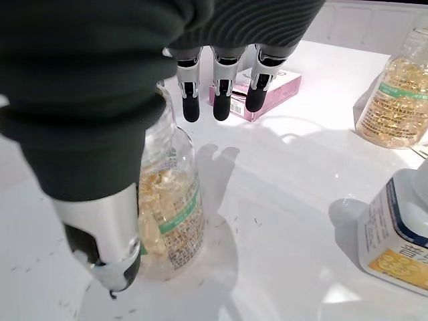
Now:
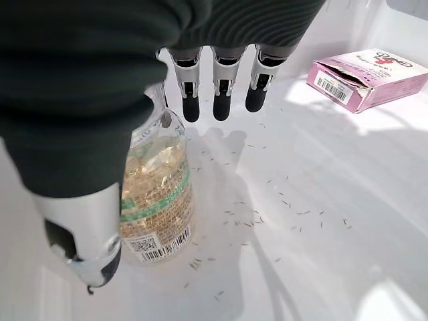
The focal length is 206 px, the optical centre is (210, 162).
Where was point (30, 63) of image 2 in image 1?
on the gripper
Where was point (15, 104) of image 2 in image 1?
on the gripper
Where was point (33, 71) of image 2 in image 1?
on the gripper
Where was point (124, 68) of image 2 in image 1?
on the gripper
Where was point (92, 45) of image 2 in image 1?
on the gripper
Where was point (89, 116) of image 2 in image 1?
on the gripper
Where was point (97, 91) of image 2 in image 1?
on the gripper
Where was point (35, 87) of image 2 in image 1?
on the gripper
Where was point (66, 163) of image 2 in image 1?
on the gripper
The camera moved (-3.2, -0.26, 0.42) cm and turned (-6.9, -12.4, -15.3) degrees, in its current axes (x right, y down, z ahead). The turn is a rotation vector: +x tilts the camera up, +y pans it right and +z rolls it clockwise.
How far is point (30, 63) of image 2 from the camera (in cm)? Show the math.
Match in image 1: it moves with the camera, so can't triangulate
Depth by eye ≈ 3.0 cm
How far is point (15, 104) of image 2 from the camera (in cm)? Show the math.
Match in image 1: it moves with the camera, so can't triangulate
Depth by eye ≈ 3.2 cm
